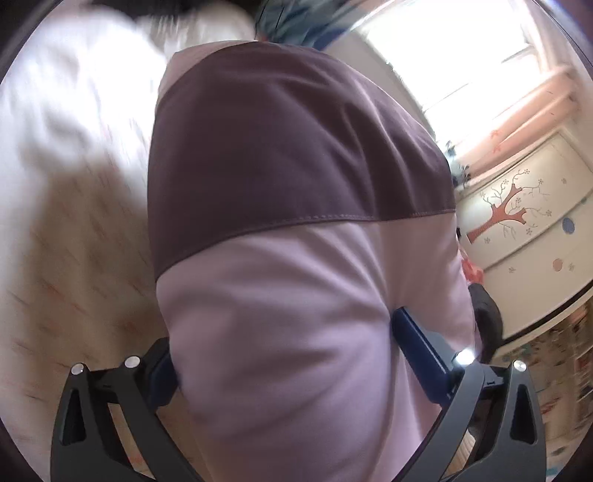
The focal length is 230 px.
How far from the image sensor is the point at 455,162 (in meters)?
1.109

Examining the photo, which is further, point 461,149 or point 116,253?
point 461,149

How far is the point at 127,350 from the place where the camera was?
0.467 ft

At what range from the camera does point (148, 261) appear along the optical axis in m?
0.208

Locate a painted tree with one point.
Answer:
(520, 218)

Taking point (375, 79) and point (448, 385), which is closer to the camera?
point (448, 385)

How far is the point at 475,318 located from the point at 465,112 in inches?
47.35

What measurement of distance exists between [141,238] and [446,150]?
4.850 feet

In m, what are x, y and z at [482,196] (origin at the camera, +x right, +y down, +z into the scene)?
(1.537, -0.428, 1.395)

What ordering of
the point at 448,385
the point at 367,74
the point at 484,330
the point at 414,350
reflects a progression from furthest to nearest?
the point at 367,74
the point at 484,330
the point at 414,350
the point at 448,385

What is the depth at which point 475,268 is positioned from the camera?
3.716 ft

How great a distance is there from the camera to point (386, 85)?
0.870 metres

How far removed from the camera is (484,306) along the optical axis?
25.29 inches

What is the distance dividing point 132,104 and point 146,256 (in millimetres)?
276

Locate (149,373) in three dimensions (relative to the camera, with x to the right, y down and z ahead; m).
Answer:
(-0.054, 0.046, 0.060)

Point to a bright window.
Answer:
(445, 55)

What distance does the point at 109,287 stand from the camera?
0.513ft

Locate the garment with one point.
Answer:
(284,296)

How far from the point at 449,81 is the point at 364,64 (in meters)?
0.649

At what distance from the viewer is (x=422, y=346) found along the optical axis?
78 millimetres
